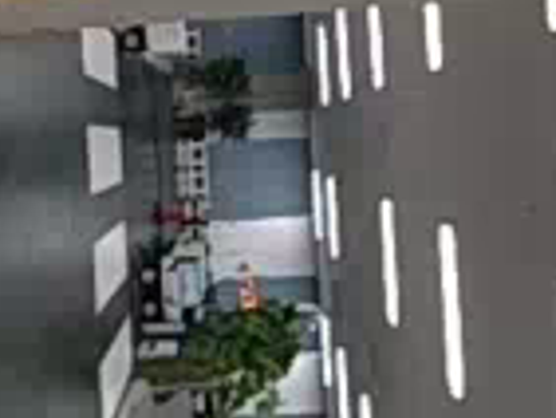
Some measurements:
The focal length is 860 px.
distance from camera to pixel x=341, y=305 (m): 10.09
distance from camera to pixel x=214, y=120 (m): 9.65
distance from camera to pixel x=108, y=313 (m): 7.29
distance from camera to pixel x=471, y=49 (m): 5.60
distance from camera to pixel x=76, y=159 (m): 6.05
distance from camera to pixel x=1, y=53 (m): 4.10
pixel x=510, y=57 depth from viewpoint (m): 4.87
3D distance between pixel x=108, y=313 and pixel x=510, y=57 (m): 4.05
